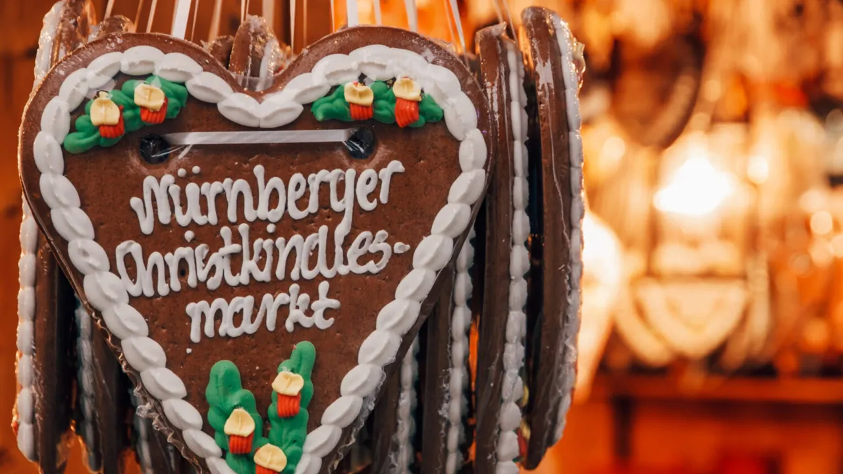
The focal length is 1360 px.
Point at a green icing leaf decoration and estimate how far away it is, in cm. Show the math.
Pixel: (379, 106)
Endpoints: (313, 105), (442, 110)
Span in pixels = √((442 − 313)² + (110 − 105)²) = 129 px
Real span ≈ 4.2 cm
Distance from the camera = focal length × real span ÷ span in pixels = 1360 × 4.2 ÷ 129 = 44.3 cm
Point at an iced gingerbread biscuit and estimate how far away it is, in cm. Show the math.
Pixel: (551, 224)
Endpoints: (535, 467), (554, 14)
Span in pixels = √((554 − 535)² + (467 − 14)²) = 453 px
Real span ≈ 15.6 cm
Distance from the camera = focal length × real span ÷ span in pixels = 1360 × 15.6 ÷ 453 = 46.8 cm
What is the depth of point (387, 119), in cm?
44.3
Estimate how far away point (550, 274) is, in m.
0.466
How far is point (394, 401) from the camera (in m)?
0.471
